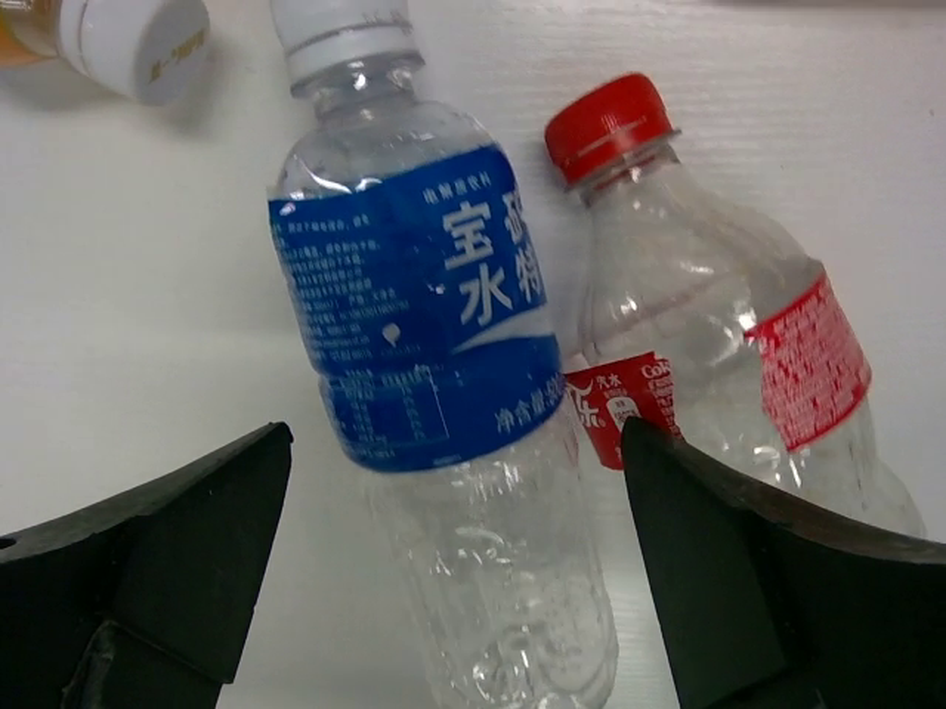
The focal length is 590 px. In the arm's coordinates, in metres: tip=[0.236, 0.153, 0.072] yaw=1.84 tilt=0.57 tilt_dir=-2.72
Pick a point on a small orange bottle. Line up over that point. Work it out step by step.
Small orange bottle: pixel (142, 48)
Where the gripper would land: (455, 434)
Gap right in the picture ≈ -0.067 m
Gap up in the picture ≈ 0.091 m
Picture right, in the arm's axes = (cos(yaw), sin(yaw)) = (cos(1.84), sin(1.84)) = (-0.266, 0.964)
Picture up, in the arm's axes = (-sin(yaw), cos(yaw)) = (-0.964, -0.266)
Move = gap right · picture right + gap up · picture up = -0.067 · (-0.266, 0.964) + 0.091 · (-0.964, -0.266) = (-0.070, -0.089) m
Goal = tip + move = (0.236, 0.153) + (-0.070, -0.089) = (0.166, 0.064) m
Length of the move = √((-0.070)² + (-0.089)²) = 0.113 m
Lined up to begin with (within 0.02 m)? 0.113 ≥ 0.02, so no
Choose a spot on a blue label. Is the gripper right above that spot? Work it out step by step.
Blue label: pixel (408, 266)
Where the gripper would land: (455, 434)
Gap right in the picture ≈ -0.006 m
Gap up in the picture ≈ 0.044 m
Picture right, in the arm's axes = (cos(yaw), sin(yaw)) = (cos(1.84), sin(1.84)) = (-0.266, 0.964)
Picture up, in the arm's axes = (-sin(yaw), cos(yaw)) = (-0.964, -0.266)
Move = gap right · picture right + gap up · picture up = -0.006 · (-0.266, 0.964) + 0.044 · (-0.964, -0.266) = (-0.041, -0.017) m
Goal = tip + move = (0.236, 0.153) + (-0.041, -0.017) = (0.195, 0.136) m
Length of the move = √((-0.041)² + (-0.017)²) = 0.044 m
Lined up (within 0.02 m)? 0.044 ≥ 0.02, so no
